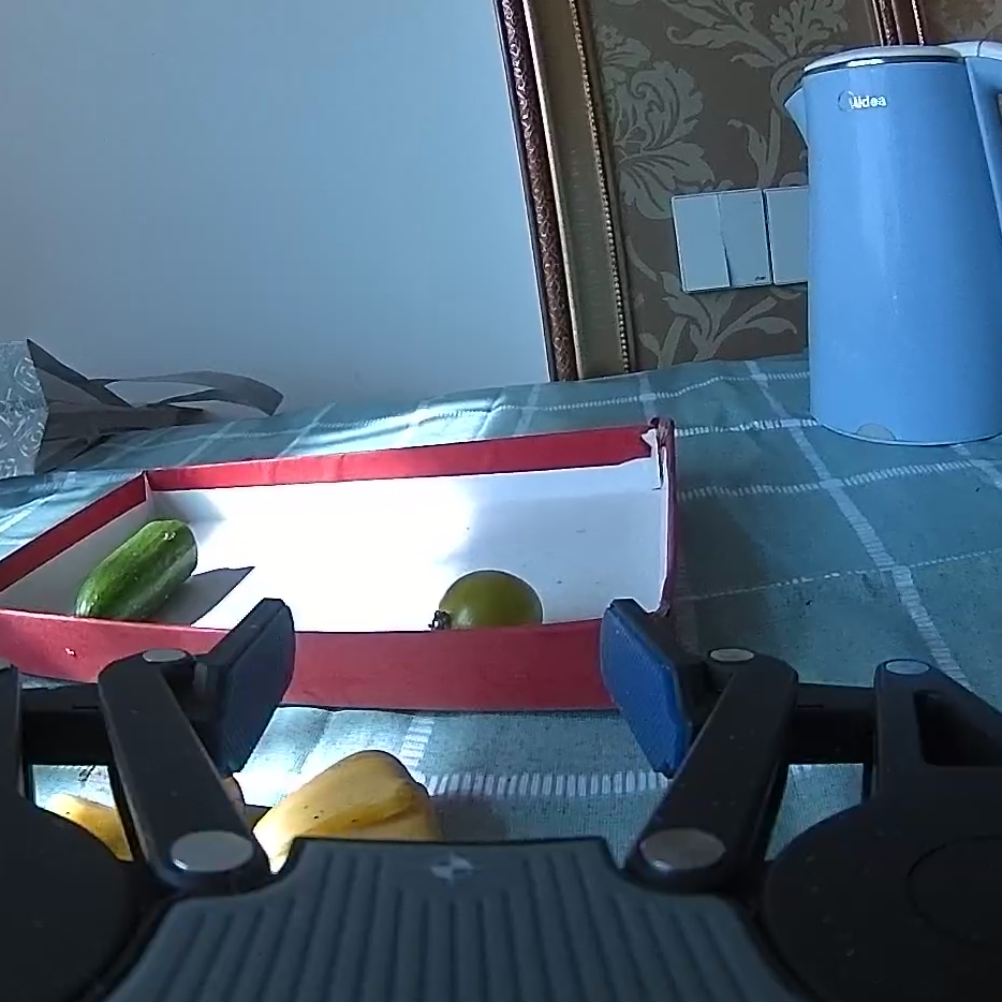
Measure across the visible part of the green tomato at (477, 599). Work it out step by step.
Actual span ≈ 3.3 cm
Edges: (442, 599), (539, 599)
Apparent span = 539 − 442 = 97 px
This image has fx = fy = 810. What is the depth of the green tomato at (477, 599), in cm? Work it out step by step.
Depth = focal length × actual span / apparent span = 810 × 3.3 / 97 = 27.6 cm
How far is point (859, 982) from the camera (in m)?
0.038
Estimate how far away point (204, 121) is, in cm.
80.7
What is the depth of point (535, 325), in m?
0.769
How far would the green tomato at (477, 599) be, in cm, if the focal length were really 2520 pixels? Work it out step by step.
Depth = focal length × actual span / apparent span = 2520 × 3.3 / 97 = 85.7 cm
